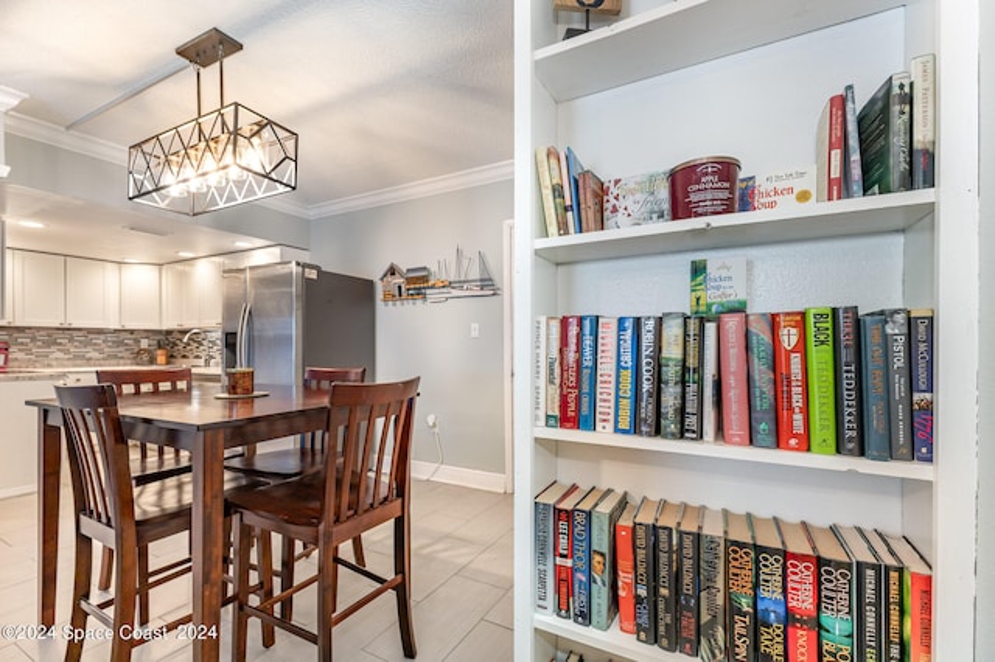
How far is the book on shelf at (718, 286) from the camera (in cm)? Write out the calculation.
Edge pixels: (689, 286), (748, 286)
Physical size ~ 12.5 cm
Size in pixels = 748 - 689 = 59 px
Focal length ~ 450 px
Depth = focal length * physical size / size in pixels = 450 * 12.5 / 59 = 95.3 cm
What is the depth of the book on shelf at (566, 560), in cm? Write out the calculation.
Edge pixels: (576, 486), (557, 615)
Physical size ~ 28.3 cm
Size in pixels = sqrt((576 - 557)**2 + (615 - 486)**2) = 130 px
Depth = focal length * physical size / size in pixels = 450 * 28.3 / 130 = 98.0 cm
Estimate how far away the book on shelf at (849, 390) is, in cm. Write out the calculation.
Edge pixels: (845, 305), (850, 455)
Physical size ~ 24.2 cm
Size in pixels = sqrt((850 - 845)**2 + (455 - 305)**2) = 150 px
Depth = focal length * physical size / size in pixels = 450 * 24.2 / 150 = 72.6 cm
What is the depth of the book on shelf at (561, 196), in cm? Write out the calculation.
Edge pixels: (555, 147), (565, 234)
Physical size ~ 19.3 cm
Size in pixels = sqrt((565 - 555)**2 + (234 - 147)**2) = 88 px
Depth = focal length * physical size / size in pixels = 450 * 19.3 / 88 = 98.7 cm
